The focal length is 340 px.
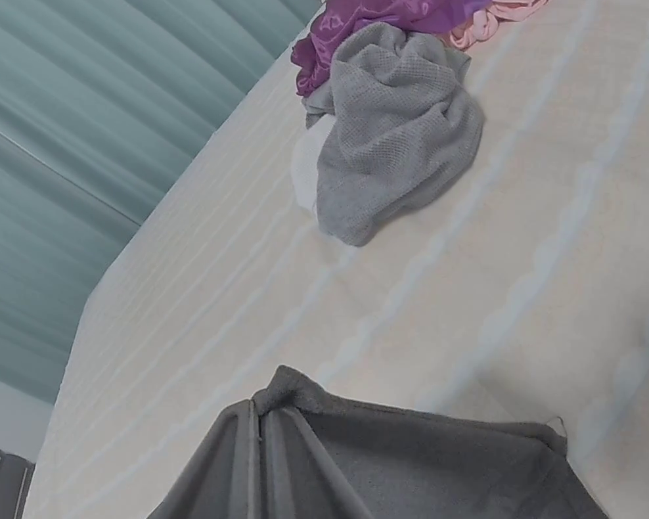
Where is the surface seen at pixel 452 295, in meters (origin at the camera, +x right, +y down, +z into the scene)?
(0.087, 0.025, 0.231)

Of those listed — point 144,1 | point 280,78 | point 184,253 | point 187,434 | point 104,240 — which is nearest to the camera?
point 187,434

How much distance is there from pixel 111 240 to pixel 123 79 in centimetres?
77.8

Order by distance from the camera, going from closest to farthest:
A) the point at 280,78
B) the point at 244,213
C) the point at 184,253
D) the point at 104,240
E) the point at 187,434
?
1. the point at 187,434
2. the point at 244,213
3. the point at 184,253
4. the point at 280,78
5. the point at 104,240

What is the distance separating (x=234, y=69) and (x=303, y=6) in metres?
0.436

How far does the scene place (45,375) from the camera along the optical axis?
1.773 metres

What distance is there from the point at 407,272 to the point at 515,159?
0.393 ft

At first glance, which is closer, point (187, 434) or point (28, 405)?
point (187, 434)

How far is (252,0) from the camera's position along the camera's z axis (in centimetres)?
117.9

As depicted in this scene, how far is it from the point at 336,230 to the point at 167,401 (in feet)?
1.006

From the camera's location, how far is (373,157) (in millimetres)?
277

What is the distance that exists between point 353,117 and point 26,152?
1615mm

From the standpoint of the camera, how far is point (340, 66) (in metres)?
0.266

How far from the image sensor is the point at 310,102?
0.397 m

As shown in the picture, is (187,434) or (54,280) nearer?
(187,434)

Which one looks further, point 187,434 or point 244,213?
point 244,213

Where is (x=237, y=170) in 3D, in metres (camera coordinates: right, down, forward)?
(-0.175, -0.183, 0.668)

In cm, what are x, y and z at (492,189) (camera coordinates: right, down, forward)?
(12.8, -5.0, 24.7)

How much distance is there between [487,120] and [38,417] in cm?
291.3

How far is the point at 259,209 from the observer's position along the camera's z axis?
1.634ft

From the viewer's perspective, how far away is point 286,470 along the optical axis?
65mm

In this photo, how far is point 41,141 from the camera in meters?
1.109

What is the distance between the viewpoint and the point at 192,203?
0.789 m
